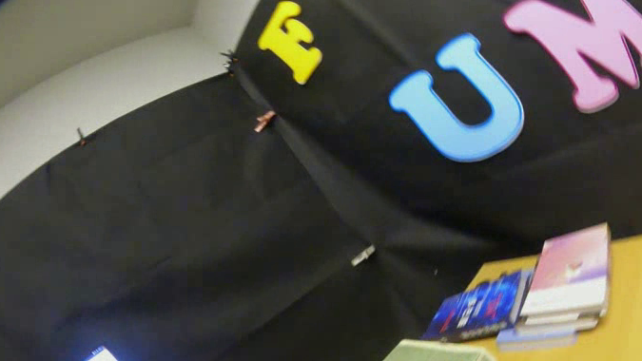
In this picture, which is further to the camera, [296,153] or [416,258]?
[296,153]

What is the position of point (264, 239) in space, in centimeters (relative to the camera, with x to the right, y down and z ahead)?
(-19.9, 23.2, 106.4)

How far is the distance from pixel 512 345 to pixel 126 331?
108.6cm

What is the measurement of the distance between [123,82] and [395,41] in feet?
4.50

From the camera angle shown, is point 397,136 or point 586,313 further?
point 397,136

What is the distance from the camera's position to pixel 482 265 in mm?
936

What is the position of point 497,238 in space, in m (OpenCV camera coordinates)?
(0.553, 0.188, 0.852)

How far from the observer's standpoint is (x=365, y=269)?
1.13 meters

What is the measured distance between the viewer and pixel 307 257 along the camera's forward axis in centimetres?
108.6

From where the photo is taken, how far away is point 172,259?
93.4 centimetres

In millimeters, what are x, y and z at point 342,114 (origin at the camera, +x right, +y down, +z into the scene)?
(71, -268, 1073)

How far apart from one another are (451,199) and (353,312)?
57.1 cm

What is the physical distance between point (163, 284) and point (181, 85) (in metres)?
1.09

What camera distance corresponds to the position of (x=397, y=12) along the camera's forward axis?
0.74 metres

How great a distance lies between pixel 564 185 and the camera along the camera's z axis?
606 mm

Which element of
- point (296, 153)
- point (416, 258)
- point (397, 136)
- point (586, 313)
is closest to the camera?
point (586, 313)

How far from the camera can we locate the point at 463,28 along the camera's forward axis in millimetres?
630

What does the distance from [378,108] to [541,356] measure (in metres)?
0.87

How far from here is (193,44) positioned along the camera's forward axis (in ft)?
5.26

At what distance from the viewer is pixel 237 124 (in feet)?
4.29

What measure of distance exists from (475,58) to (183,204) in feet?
3.42

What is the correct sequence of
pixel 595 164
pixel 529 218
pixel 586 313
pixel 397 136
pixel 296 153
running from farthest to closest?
pixel 296 153 > pixel 397 136 > pixel 529 218 > pixel 595 164 > pixel 586 313

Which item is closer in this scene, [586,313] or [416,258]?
[586,313]
